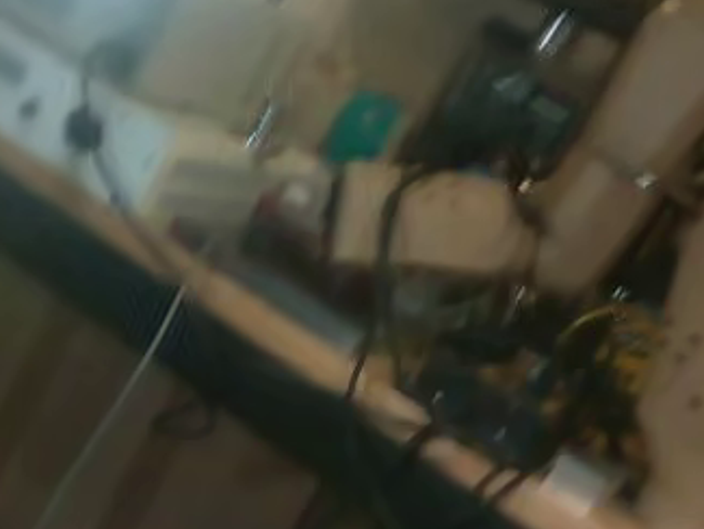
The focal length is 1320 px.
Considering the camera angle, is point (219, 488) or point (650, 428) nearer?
point (650, 428)

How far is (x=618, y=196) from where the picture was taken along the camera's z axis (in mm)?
1146

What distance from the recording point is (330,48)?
361.0 cm

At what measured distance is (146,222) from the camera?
1.211 meters

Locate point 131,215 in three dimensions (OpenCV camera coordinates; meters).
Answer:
(-0.202, -0.045, 1.205)

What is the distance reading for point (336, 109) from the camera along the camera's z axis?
10.404 feet

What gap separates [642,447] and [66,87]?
612mm

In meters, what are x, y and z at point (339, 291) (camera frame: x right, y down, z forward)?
(-0.012, 0.025, 1.201)

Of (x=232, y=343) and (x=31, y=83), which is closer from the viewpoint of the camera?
(x=232, y=343)

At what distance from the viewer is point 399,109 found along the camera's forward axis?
3.265 m

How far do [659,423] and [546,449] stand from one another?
0.103 metres

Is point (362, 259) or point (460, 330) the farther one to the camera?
point (460, 330)

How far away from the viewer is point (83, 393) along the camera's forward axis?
4.646 ft

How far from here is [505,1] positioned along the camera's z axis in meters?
3.418

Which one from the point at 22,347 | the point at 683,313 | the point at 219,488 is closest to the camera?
the point at 683,313

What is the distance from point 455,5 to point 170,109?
2270mm

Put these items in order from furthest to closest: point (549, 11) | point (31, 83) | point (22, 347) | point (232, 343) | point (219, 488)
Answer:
point (549, 11) > point (22, 347) > point (219, 488) > point (31, 83) > point (232, 343)

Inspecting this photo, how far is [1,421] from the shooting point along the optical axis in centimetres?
147.6

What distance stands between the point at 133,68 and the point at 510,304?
42.5cm

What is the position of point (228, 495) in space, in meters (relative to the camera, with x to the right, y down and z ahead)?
(-0.127, 0.239, 1.349)

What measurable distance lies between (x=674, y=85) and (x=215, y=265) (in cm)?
41.9

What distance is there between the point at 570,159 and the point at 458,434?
0.858ft

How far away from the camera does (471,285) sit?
130.0 centimetres
